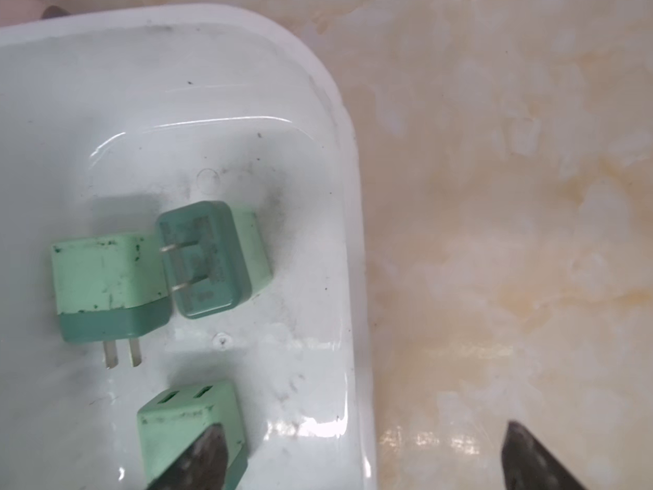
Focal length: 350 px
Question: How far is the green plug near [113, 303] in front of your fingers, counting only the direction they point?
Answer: Around 7.0 cm to go.

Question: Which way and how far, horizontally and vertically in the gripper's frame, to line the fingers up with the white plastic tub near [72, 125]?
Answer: Shift 14.6 cm left and 6.5 cm up.

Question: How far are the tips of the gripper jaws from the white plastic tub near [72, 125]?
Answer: About 19.7 cm straight-line.

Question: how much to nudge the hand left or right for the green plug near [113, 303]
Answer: 11.7 cm left or so.

